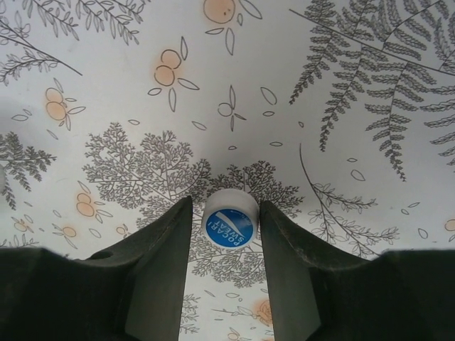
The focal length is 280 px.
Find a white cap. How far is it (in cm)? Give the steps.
Location: (231, 212)
Opposite edges: (226, 247), (235, 189)
Size in the image = √((235 - 226)² + (247 - 189)²) = 59 px
Real size ≈ 3.1 cm
Distance from the camera = focal length × real size / size in the image = 280 × 3.1 / 59 = 14.7 cm
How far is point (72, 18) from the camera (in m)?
0.121
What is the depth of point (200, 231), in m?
0.165
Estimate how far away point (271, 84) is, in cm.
12.4
